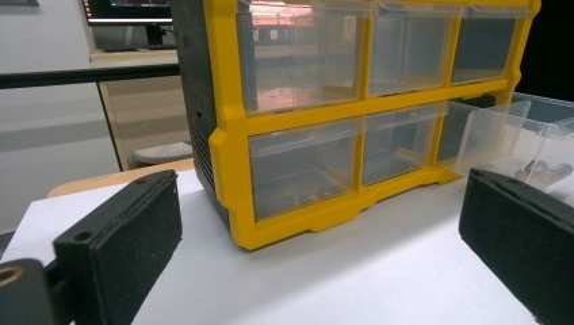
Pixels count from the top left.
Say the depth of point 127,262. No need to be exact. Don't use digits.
Seven centimetres
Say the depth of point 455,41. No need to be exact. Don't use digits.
Thirty centimetres
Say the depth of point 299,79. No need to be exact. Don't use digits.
Twenty-three centimetres
